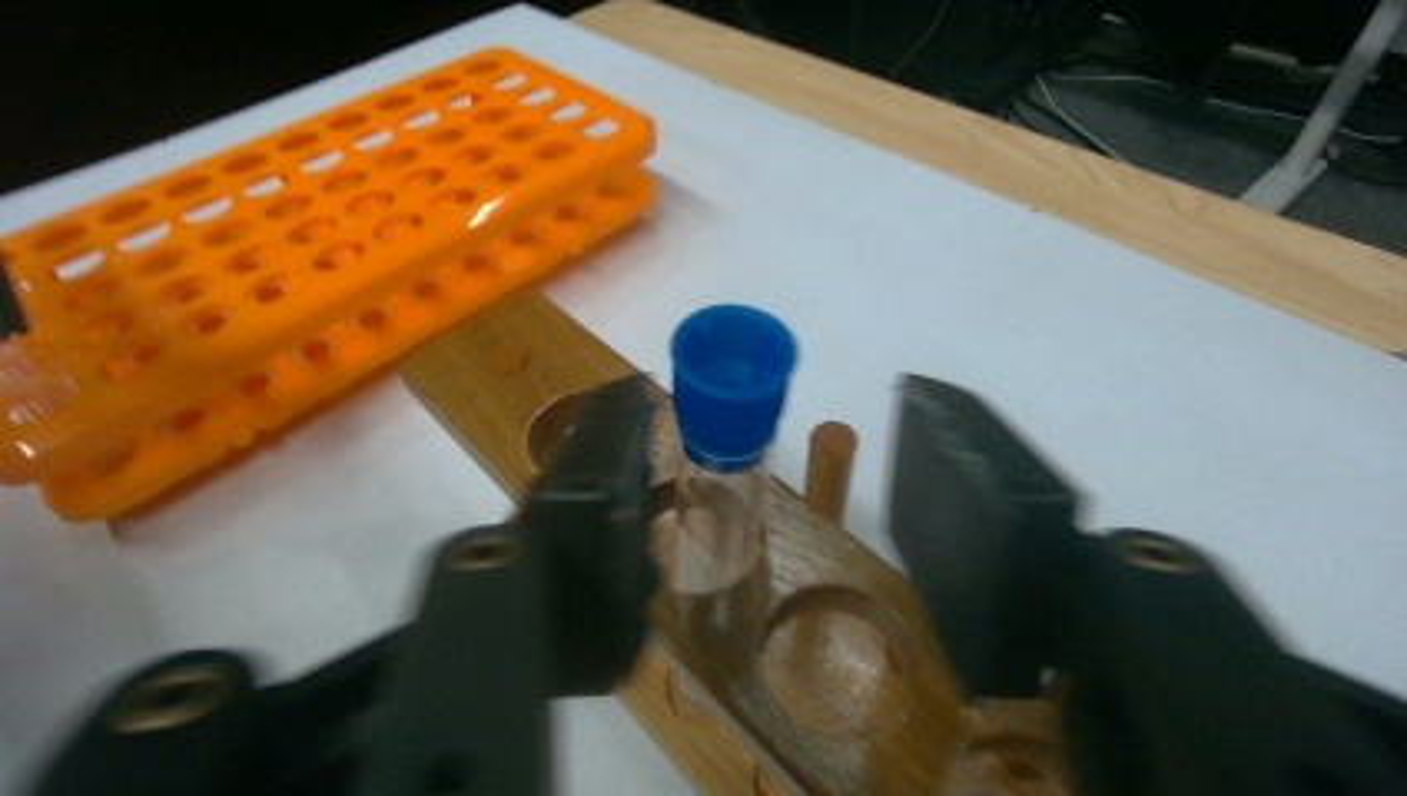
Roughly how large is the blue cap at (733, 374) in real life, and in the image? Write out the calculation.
True span: about 1.8 cm
Opposite edges: (733, 306), (733, 469)
Span in the image = 469 - 306 = 163 px
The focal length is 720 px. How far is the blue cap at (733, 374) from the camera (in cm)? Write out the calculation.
Distance from the camera = focal length * true span / span in the image = 720 * 1.8 / 163 = 8.0 cm
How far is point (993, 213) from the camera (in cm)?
31.4
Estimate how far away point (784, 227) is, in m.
0.317
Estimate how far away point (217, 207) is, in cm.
27.4
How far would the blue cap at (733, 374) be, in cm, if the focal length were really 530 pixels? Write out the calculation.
Distance from the camera = focal length * true span / span in the image = 530 * 1.8 / 163 = 5.9 cm
